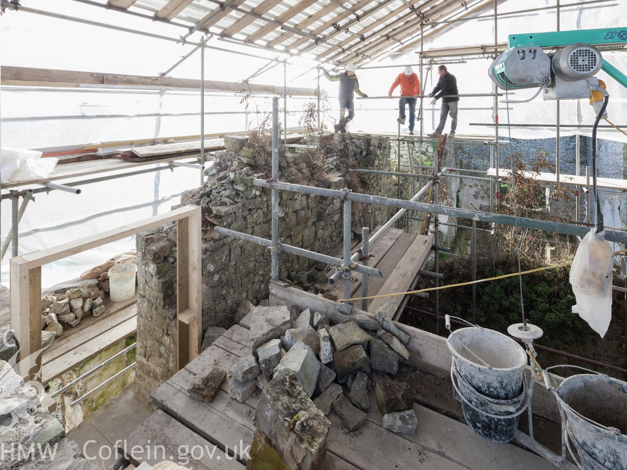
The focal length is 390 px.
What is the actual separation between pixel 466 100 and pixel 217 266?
10.6 metres

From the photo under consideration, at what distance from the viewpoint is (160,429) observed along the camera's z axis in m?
2.15

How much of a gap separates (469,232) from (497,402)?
8.84m

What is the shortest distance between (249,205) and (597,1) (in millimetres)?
6622

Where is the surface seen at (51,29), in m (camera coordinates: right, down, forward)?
(-3.01, -2.36, 4.34)

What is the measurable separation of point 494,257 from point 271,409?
711cm

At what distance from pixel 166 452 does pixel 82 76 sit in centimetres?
414

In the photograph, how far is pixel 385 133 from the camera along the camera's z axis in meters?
9.62

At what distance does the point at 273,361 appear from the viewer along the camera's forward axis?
90.9 inches

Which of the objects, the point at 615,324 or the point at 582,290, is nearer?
the point at 582,290

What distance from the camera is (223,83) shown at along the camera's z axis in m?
6.25

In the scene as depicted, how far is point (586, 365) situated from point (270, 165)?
19.5 feet

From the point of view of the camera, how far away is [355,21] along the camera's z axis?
705 cm

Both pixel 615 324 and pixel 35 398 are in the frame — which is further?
pixel 615 324

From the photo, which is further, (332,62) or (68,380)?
(332,62)

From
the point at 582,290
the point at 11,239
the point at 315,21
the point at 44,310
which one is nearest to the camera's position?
the point at 582,290

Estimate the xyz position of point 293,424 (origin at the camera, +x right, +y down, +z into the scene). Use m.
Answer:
(-0.09, 0.87, 1.76)

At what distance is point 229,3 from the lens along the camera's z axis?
4.68 metres

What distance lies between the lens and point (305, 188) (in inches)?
117

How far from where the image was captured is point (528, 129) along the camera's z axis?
10691mm

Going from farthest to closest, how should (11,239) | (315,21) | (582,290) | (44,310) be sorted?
1. (315,21)
2. (44,310)
3. (11,239)
4. (582,290)

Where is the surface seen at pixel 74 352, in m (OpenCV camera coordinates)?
(-3.12, 1.53, 4.92)

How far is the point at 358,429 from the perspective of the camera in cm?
210
